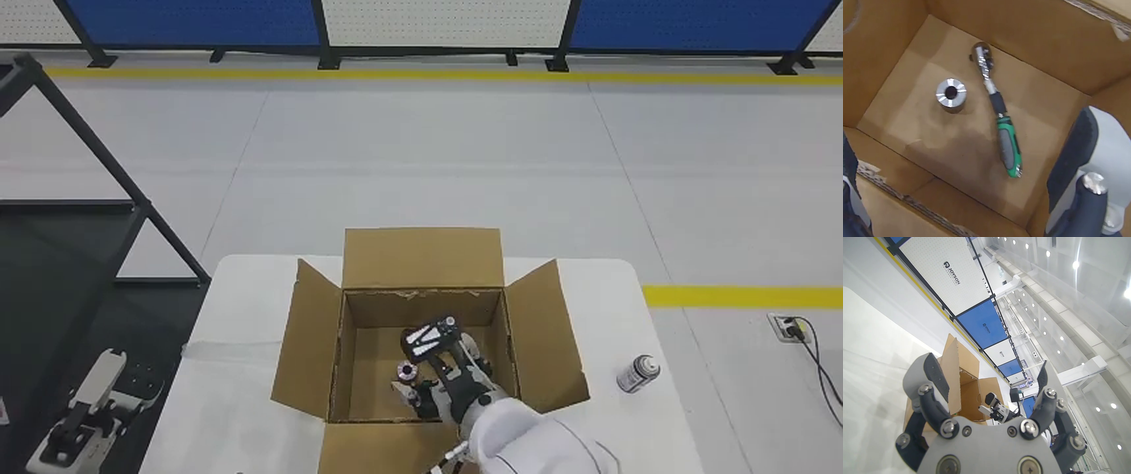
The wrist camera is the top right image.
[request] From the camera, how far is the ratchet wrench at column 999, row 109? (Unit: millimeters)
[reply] about 328 mm
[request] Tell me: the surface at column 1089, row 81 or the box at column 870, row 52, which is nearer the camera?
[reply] the box at column 870, row 52
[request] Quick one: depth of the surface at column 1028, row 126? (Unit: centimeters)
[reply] about 35.0 cm
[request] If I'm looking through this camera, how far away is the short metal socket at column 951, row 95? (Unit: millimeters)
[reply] about 315 mm
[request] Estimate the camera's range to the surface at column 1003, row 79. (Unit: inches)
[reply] about 14.0 in
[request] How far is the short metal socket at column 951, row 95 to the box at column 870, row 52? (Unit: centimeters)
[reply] about 11.8 cm
